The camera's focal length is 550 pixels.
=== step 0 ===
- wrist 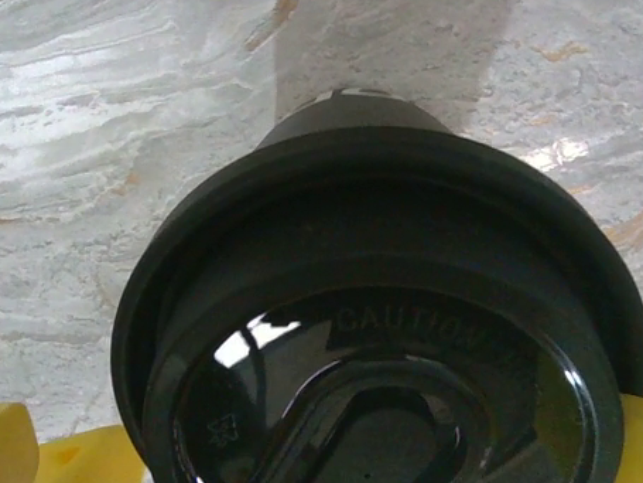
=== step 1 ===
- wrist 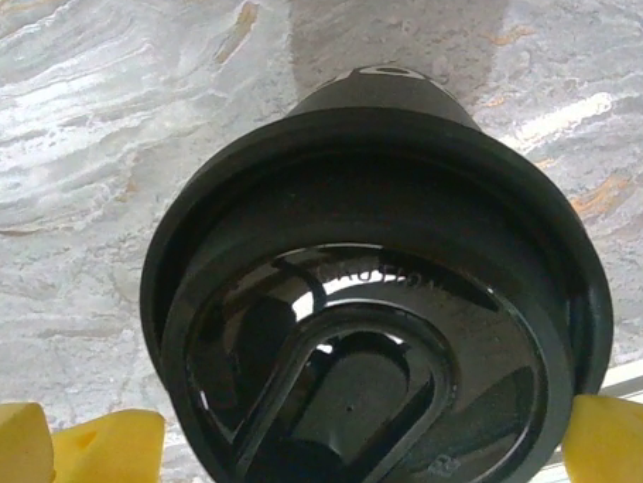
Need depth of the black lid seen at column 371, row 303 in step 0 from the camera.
Looking through the camera, the black lid seen at column 371, row 303 in step 0 is about 7.9 centimeters away.
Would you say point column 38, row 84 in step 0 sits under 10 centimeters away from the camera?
Nope
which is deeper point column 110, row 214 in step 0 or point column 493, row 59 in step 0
Between point column 110, row 214 in step 0 and point column 493, row 59 in step 0, the more distant from the lens is point column 110, row 214 in step 0.
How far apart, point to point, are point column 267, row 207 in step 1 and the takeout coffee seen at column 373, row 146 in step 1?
In the real scene, point column 267, row 207 in step 1 and the takeout coffee seen at column 373, row 146 in step 1 are separated by 2.0 centimeters, point to point.
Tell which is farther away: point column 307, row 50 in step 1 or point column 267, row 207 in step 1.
Checking point column 307, row 50 in step 1 against point column 267, row 207 in step 1, the farther from the camera turns out to be point column 307, row 50 in step 1.
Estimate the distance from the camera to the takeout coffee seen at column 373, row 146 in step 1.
The takeout coffee seen at column 373, row 146 in step 1 sits 8.9 centimeters from the camera.
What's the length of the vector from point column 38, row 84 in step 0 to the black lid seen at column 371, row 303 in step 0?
The black lid seen at column 371, row 303 in step 0 lies at a distance from point column 38, row 84 in step 0 of about 16.4 centimeters.
